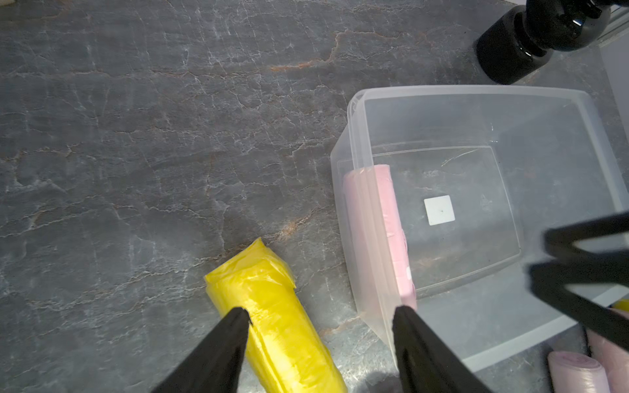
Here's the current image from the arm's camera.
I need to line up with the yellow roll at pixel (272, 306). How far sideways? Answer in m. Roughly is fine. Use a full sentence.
Compared with the fingertips, the yellow roll at pixel (272, 306) sits off to the side by 0.03 metres to the left.
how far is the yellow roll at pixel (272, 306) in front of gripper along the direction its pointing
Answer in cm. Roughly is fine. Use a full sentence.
Ignoring sideways offset, the yellow roll at pixel (272, 306) is ahead of the fingertips along the tool axis by 5 centimetres.
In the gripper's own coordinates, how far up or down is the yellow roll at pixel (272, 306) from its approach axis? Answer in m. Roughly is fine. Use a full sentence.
The gripper's vertical error to the yellow roll at pixel (272, 306), expressed in its own frame, is 0.06 metres down.
